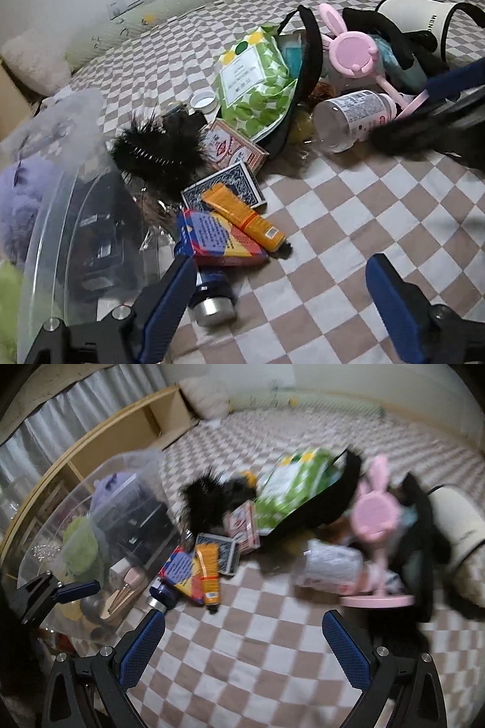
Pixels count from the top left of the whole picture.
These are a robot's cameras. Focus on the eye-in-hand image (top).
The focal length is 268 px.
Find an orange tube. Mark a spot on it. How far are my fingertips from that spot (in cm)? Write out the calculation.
Where the fingertips would meet: at (278, 257), depth ≈ 13.1 cm
Orange tube: at (242, 216), depth ≈ 27.9 cm
Ahead = object depth - fingertip depth = 27.9 - 13.1 = 14.8 cm
Right of the fingertips ≈ -3.8 cm
Down from the fingertips ≈ -0.5 cm
Total distance = sqrt(ahead^2 + right^2 + down^2) = sqrt(14.8^2 + (-3.8)^2 + (-0.5)^2) = 15.3 cm
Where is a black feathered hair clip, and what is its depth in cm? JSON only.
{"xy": [155, 155], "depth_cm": 33.1}
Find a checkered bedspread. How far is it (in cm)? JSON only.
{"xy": [347, 237], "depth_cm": 27.8}
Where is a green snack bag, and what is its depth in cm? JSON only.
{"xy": [255, 81], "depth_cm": 32.5}
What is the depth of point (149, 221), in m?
0.314
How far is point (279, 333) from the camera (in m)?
0.230
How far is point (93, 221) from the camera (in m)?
0.205
